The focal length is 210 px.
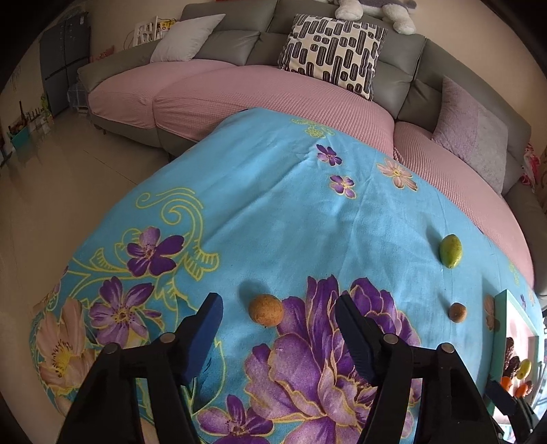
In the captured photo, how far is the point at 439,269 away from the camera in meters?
0.214

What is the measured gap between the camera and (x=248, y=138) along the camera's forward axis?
270 millimetres

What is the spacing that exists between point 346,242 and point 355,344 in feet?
0.457

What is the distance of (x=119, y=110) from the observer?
582 mm

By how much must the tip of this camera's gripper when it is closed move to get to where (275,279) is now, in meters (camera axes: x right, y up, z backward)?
(-0.001, 0.004, -0.038)

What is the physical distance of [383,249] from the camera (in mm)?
212

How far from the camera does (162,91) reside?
49.6 cm

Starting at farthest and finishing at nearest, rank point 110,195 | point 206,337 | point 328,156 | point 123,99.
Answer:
point 110,195, point 123,99, point 328,156, point 206,337

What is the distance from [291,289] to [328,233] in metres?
0.073

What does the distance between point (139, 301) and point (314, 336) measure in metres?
0.141

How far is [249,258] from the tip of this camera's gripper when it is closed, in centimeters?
5.3

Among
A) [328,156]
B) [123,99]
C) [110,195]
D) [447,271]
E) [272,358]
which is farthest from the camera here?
[110,195]

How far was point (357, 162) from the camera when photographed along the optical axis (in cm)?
29.3

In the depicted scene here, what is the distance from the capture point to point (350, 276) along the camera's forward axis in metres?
0.184

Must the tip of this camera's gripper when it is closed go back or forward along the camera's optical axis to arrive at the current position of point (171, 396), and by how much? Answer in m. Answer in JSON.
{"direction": "back", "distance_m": 0.089}

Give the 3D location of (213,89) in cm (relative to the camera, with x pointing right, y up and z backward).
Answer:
(-18.0, 42.7, -45.7)

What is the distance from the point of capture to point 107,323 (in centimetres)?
11.8

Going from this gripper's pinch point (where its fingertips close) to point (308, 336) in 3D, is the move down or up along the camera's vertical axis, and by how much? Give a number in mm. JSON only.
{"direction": "down", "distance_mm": 39}

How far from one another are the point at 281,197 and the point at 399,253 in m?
0.149

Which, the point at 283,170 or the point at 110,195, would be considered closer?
the point at 283,170

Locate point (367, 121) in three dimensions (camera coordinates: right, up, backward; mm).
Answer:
(238, 316, -451)

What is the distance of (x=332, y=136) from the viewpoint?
0.320m

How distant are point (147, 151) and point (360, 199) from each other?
938 millimetres

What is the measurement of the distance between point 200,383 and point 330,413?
0.100m

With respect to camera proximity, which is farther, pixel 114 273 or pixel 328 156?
pixel 328 156

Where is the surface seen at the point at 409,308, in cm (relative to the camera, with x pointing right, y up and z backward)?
(13.6, -7.0, -17.8)

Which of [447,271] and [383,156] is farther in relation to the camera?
[383,156]
